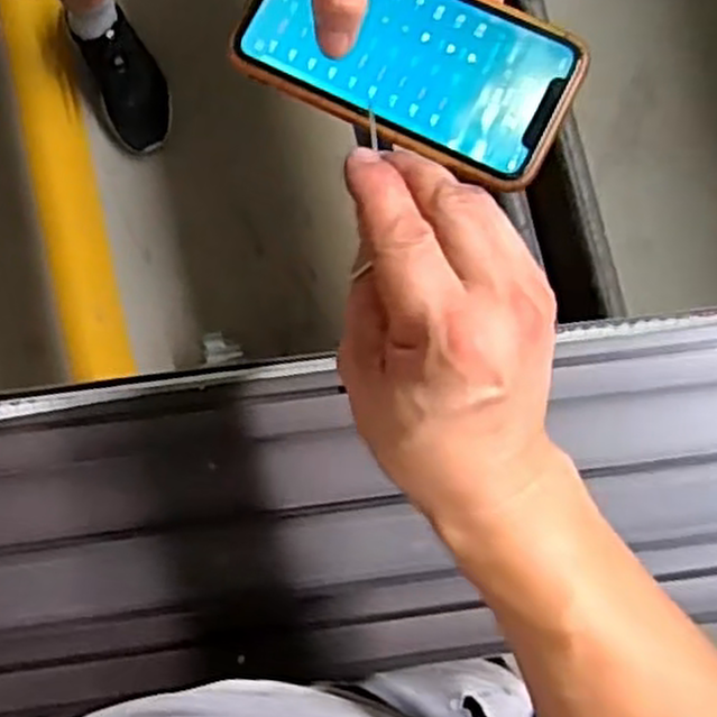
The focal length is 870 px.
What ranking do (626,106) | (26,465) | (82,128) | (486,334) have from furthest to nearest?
1. (626,106)
2. (82,128)
3. (26,465)
4. (486,334)

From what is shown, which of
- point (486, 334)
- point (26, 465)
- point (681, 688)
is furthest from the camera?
point (26, 465)

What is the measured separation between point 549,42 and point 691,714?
27.4 cm

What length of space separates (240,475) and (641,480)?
0.28 meters

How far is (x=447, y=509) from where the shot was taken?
1.148 ft

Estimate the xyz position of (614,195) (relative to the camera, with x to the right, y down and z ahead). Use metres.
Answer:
(0.431, -0.277, 1.485)

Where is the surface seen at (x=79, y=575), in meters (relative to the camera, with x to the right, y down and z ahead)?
(-0.171, 0.131, 0.539)

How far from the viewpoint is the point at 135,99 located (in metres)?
1.33

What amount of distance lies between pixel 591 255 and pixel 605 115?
1.05 m

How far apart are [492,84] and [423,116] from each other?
0.110 ft

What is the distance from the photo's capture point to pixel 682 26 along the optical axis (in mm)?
1641

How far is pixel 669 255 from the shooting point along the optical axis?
1440 millimetres

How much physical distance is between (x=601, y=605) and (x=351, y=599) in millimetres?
214

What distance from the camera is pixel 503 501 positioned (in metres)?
0.35

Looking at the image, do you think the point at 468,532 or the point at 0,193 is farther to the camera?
the point at 0,193

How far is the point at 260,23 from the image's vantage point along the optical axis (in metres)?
0.39

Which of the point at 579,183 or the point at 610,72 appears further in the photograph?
the point at 610,72

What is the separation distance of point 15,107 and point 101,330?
15.51 inches

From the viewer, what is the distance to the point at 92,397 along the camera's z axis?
1.698 feet

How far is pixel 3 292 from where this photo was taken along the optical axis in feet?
4.47

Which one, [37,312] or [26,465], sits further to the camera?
[37,312]

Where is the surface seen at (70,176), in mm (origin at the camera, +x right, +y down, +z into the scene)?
(-478, -300, 1388)

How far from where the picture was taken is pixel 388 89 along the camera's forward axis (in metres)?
0.38
